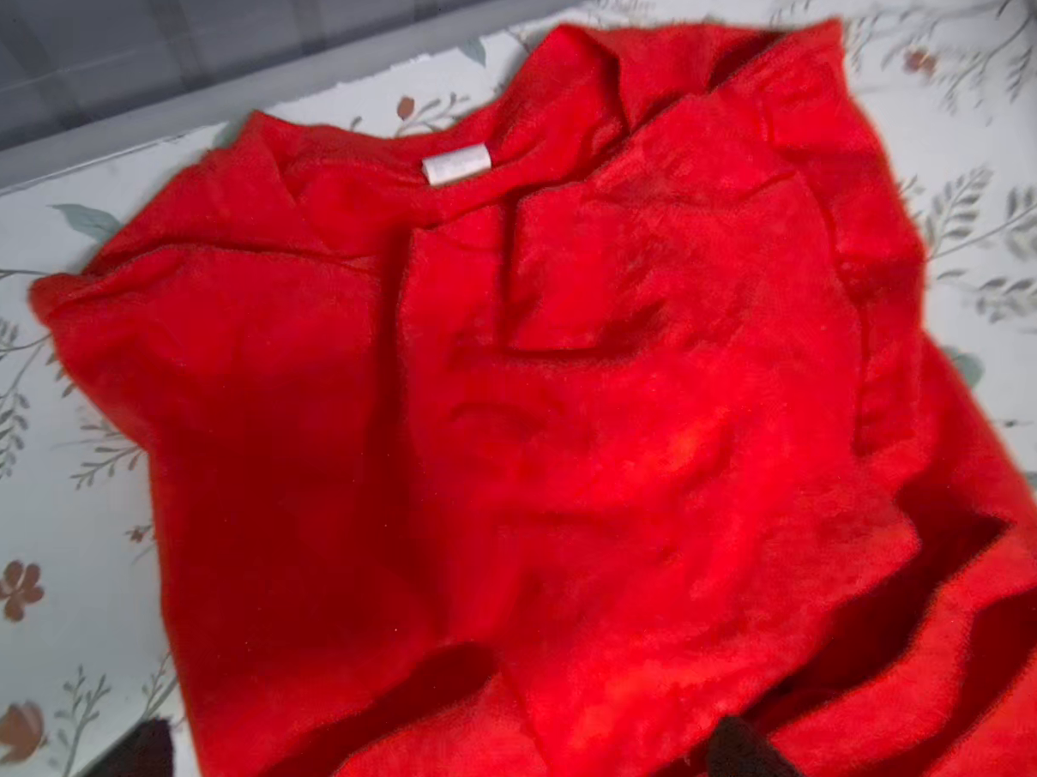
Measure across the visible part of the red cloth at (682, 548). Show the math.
Actual span ≈ 27.2 cm
Edges: (189, 716), (995, 442)
Span in pixels = √((995 − 189)² + (716 − 442)²) = 851 px
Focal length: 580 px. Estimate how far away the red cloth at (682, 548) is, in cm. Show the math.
Depth = focal length × actual span / span in pixels = 580 × 27.2 / 851 = 18.5 cm
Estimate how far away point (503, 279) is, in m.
0.218
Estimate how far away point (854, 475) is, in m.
0.189
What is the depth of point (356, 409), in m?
0.197
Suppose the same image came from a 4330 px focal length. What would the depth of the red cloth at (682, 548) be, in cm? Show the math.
Depth = focal length × actual span / span in pixels = 4330 × 27.2 / 851 = 138.4 cm
